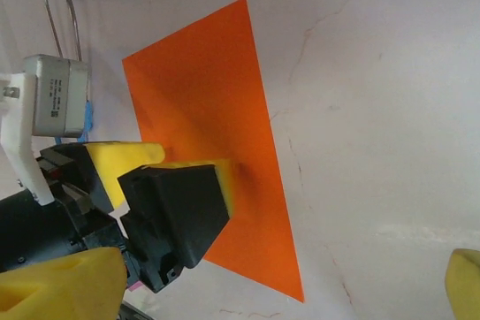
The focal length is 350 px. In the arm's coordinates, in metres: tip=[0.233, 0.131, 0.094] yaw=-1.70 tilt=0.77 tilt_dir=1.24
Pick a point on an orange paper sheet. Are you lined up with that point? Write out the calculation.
Orange paper sheet: at (195, 84)
Where the gripper would land if lowered straight down: (418, 174)
Error right in the image ≈ -0.171 m
Error up in the image ≈ 0.020 m
Image right, in the arm's axes = (cos(yaw), sin(yaw)) = (cos(-1.70), sin(-1.70)) = (-0.129, -0.992)
Image up, in the arm's axes = (-sin(yaw), cos(yaw)) = (0.992, -0.129)
Move = error right × image right + error up × image up = -0.171 × (-0.129, -0.992) + 0.020 × (0.992, -0.129) = (0.042, 0.167) m
Target = tip + move = (0.233, 0.131) + (0.042, 0.167) = (0.275, 0.298) m
Distance to move = √(0.042² + 0.167²) = 0.172 m
Lined up (within 0.02 m)? 0.172 ≥ 0.02, so no
